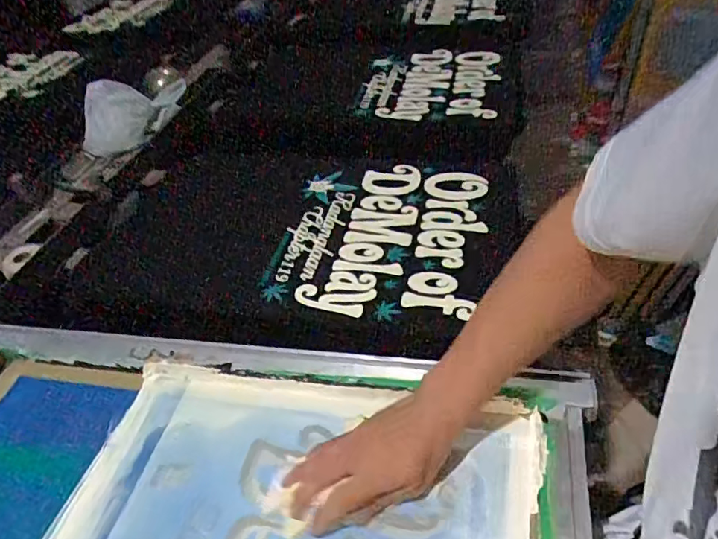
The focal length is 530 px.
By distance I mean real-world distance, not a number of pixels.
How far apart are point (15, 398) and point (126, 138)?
64.3 cm

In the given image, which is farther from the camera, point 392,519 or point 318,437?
point 318,437

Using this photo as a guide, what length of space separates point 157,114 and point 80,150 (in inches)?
7.47

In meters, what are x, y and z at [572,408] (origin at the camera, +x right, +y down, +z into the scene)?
(0.203, 0.132, 0.506)

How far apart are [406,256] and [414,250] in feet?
0.063

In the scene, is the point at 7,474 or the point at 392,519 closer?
the point at 392,519

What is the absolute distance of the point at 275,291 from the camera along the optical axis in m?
0.752

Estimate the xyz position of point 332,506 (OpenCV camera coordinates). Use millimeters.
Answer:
(-23, 208, 464)

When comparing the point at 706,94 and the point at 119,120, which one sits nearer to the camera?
the point at 706,94

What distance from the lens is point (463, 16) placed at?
1.145 metres

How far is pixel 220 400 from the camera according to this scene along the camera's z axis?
1.986 feet

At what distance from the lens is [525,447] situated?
1.665 ft

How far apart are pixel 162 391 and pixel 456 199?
53.0 centimetres

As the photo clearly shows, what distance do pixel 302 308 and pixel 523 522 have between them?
1.277ft

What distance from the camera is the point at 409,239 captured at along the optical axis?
0.815 m

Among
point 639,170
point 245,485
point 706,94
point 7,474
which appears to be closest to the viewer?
point 706,94

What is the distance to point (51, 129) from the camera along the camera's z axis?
102.7cm

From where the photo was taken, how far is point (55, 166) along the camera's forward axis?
3.366ft

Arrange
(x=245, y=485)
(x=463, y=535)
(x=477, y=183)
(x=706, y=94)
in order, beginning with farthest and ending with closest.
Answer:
1. (x=477, y=183)
2. (x=245, y=485)
3. (x=463, y=535)
4. (x=706, y=94)

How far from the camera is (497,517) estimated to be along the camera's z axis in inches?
18.21

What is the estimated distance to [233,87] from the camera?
1.459m

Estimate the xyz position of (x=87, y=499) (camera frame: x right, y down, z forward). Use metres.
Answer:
(-0.276, 0.233, 0.538)

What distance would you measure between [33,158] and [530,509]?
3.388 ft
